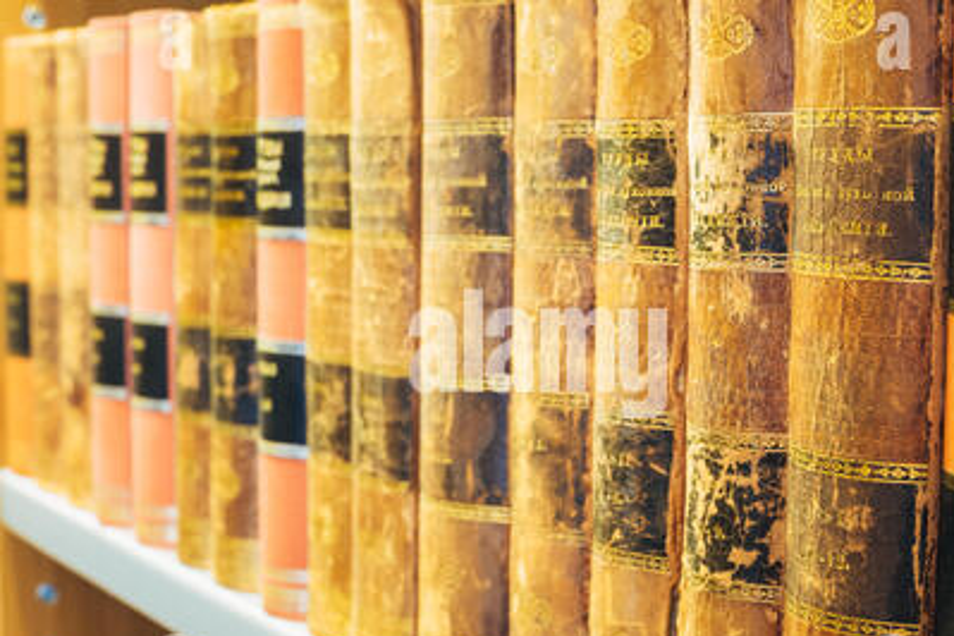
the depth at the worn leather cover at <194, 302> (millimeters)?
Approximately 900 millimeters

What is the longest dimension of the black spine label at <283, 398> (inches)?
Approximately 1.4 inches

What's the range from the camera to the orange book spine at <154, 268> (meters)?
Approximately 0.927 meters

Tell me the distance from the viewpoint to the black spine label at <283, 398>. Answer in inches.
Approximately 32.9 inches

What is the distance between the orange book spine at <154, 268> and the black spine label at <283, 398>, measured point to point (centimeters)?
Approximately 12.6 centimeters

